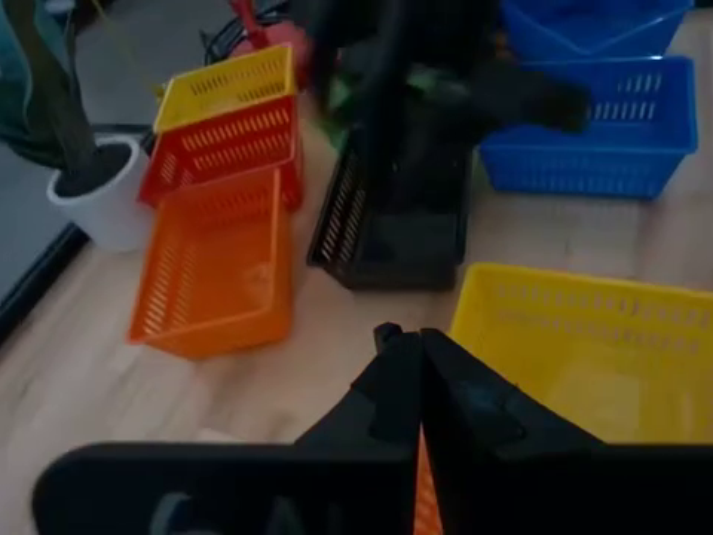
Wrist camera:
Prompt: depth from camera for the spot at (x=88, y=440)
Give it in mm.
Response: 370 millimetres from the camera.

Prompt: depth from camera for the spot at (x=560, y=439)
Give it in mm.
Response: 59 millimetres from the camera.

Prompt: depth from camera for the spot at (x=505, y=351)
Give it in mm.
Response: 321 millimetres from the camera.

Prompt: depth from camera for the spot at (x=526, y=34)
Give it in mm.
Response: 502 millimetres from the camera.

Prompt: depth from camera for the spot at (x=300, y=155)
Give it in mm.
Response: 498 millimetres from the camera.

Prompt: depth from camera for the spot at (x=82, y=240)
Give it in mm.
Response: 550 millimetres from the camera.

